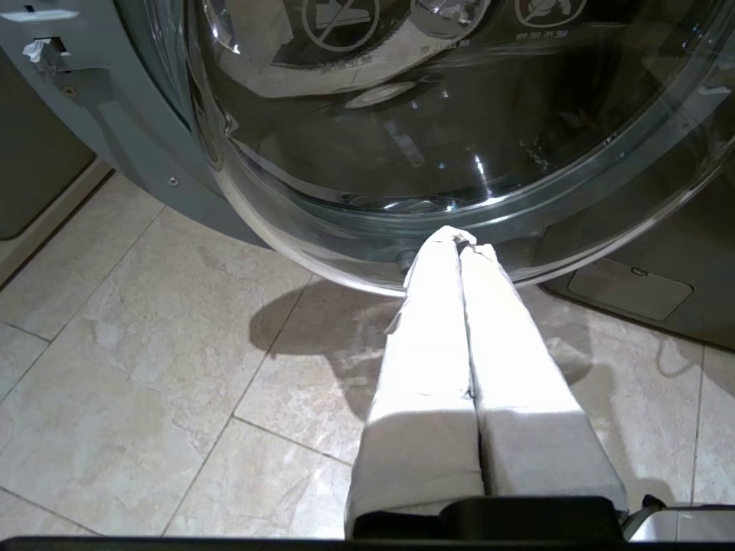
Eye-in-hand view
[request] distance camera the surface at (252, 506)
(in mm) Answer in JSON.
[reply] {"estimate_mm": 689}
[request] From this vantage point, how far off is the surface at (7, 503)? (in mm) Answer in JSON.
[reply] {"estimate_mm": 718}
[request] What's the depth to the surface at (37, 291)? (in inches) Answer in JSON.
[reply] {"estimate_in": 35.0}
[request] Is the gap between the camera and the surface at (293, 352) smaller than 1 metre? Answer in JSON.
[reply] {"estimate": true}
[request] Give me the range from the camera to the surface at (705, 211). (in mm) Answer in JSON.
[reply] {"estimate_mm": 575}
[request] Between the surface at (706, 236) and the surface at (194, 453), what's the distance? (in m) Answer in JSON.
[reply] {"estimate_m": 0.750}
